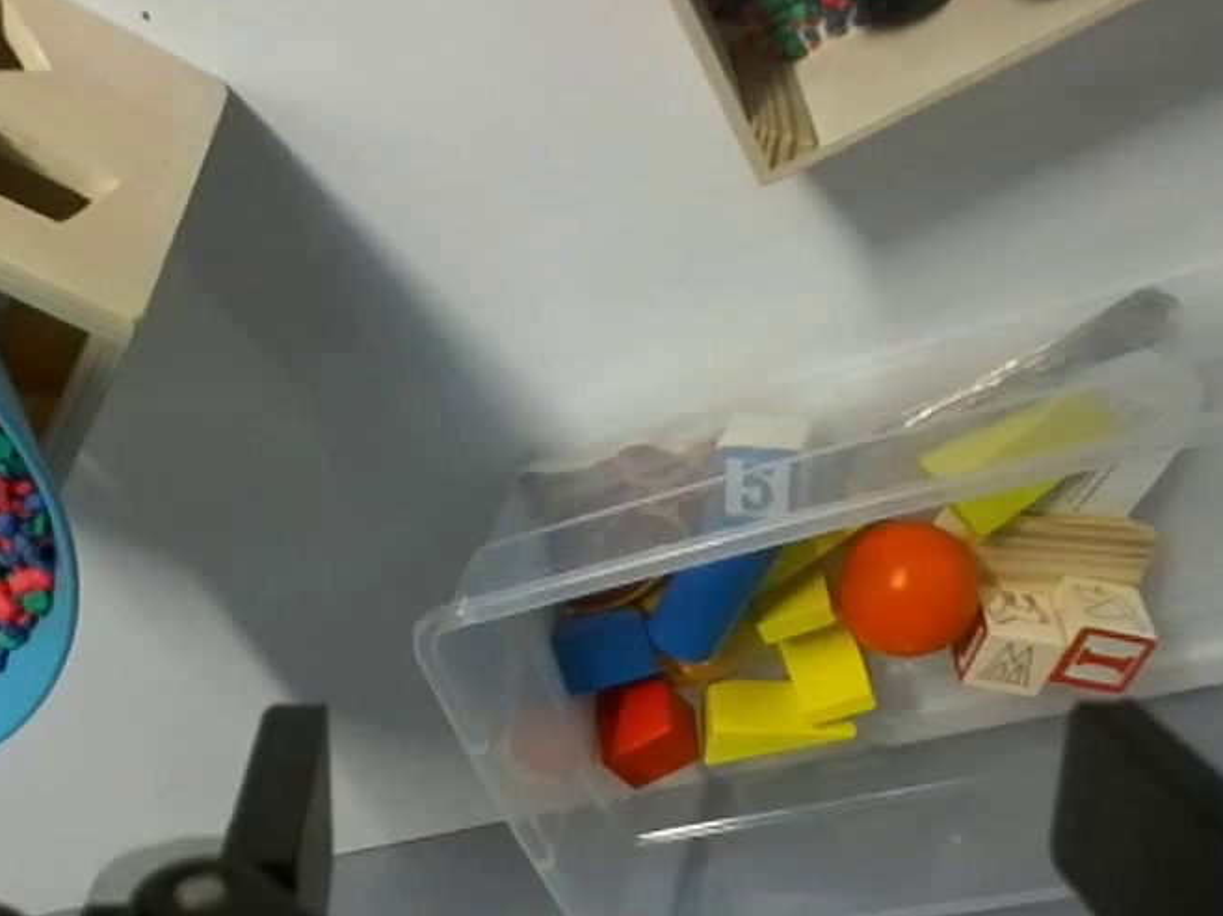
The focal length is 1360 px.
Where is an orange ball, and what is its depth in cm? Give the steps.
Position in the image: (909, 589)
Edge pixels: (831, 588), (982, 588)
Size in the image = 982 - 831 = 151 px
Actual size ≈ 5.3 cm
Distance from the camera = focal length × actual size / size in the image = 1360 × 5.3 / 151 = 47.7 cm
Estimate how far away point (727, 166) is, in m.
0.447
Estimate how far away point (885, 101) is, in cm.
37.3
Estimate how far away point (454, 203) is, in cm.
46.2
